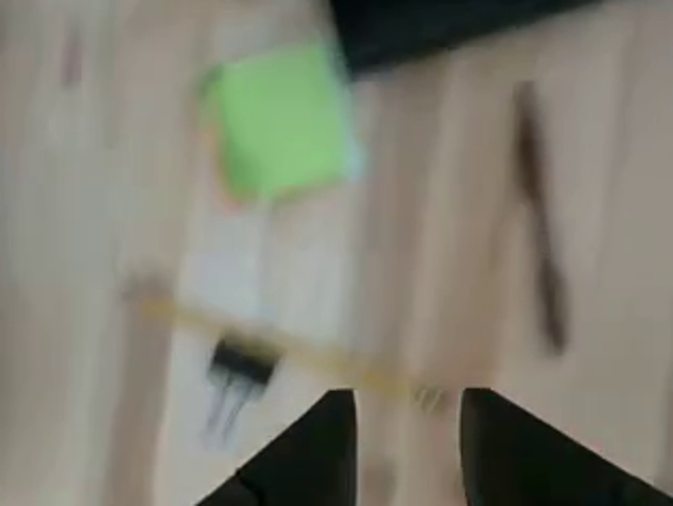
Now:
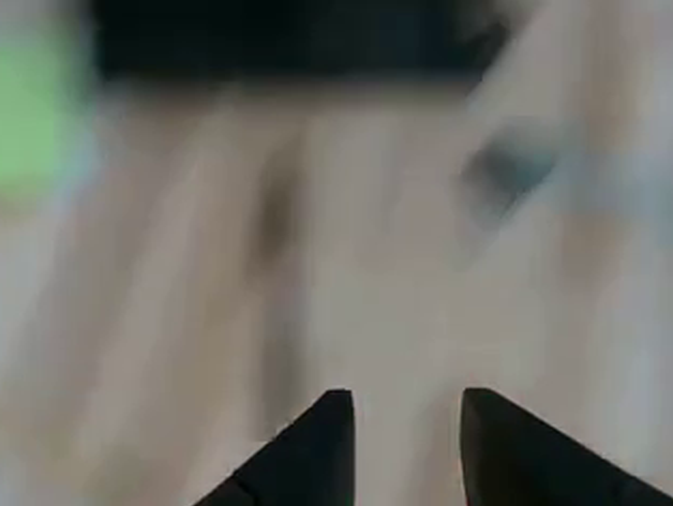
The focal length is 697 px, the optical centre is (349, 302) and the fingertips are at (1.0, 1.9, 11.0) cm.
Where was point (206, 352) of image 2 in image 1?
[487, 283]
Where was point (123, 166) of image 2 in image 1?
[396, 134]
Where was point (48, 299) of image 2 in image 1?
[358, 266]
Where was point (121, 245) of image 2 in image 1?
[405, 206]
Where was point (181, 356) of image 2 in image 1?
[467, 290]
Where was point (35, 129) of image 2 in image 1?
[317, 125]
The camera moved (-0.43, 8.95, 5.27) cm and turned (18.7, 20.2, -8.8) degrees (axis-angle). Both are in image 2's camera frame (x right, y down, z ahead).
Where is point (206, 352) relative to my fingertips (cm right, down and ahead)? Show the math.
Match in image 1: (487, 283)
Lens distortion: small
Without the rotation = (487, 283) rotated by (-18.7, -20.2, 8.8) degrees = (221, 521)
Disparity in y = 521 - 352 = 169 px
Pixels from centre = 521 - 302 = 219 px
Depth = (focal length * move down - pixels from centre * move ahead) / disparity = (697 * 8.95 - 219 * 5.27) / 169 = (6238.15 - 1154.13) / 169 = 5084.02 / 169 = 30.1 cm
Right of the camera = (x - centre x) * depth / focal length = (206 - 349) * 30.1 / 697 = -6.2 cm
Down from the camera = (y - centre y) * depth / focal length = (352 - 302) * 30.1 / 697 = 2.2 cm
From the fingertips = (right, down, depth) - fingertips = (-6.2, 2.2, 30.1) - (1.0, 1.9, 11.0) = (-7.2, 0.3, 19.1) cm
Is that point where the fingertips would close? no
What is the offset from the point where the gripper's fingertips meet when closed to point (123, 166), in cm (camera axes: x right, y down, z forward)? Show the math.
Match in image 1: (396, 134)
Lens distortion: small
Without the rotation = (396, 134) rotated by (-18.7, -20.2, 8.8) degrees = (153, 354)
Disparity in y = 354 - 166 = 188 px
Pixels from centre = 354 - 302 = 52 px
Depth = (focal length * move down - pixels from centre * move ahead) / disparity = (697 * 8.95 - 52 * 5.27) / 188 = (6238.15 - 274.04) / 188 = 5964.11 / 188 = 31.7 cm
Right of the camera = (x - centre x) * depth / focal length = (123 - 349) * 31.7 / 697 = -10.3 cm
Down from the camera = (y - centre y) * depth / focal length = (166 - 302) * 31.7 / 697 = -6.2 cm
From the fingertips = (right, down, depth) - fingertips = (-10.3, -6.2, 31.7) - (1.0, 1.9, 11.0) = (-11.3, -8.1, 20.7) cm
Is that point where the fingertips would close? no
